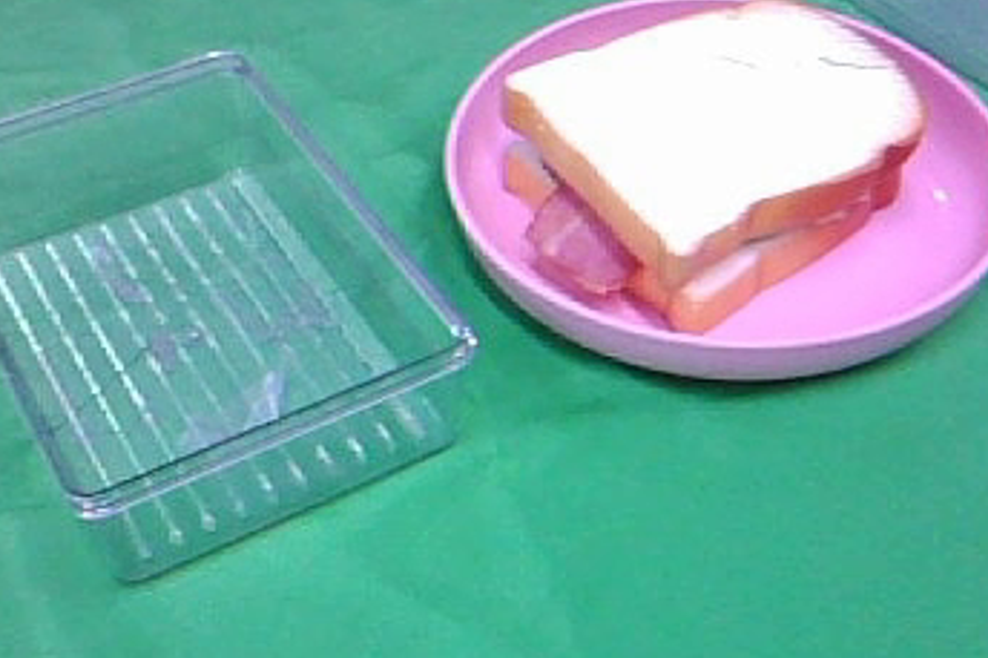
**Question:** In the real world, how wide is the sandwich (cm)?
**Answer:** I'd say 15.1 centimeters.

**Question:** need distance the plate at [880, 291] to the sandwich at [693, 156]
Report lengths in cm.
**Answer:** Around 8.5 centimeters.

**Question:** From the camera, how far is the sandwich (cm)?
**Answer:** It's 50.6 centimeters away.

**Question:** Distance of the plate from the lens (cm)?
**Answer:** I'd estimate 51.7 centimeters.

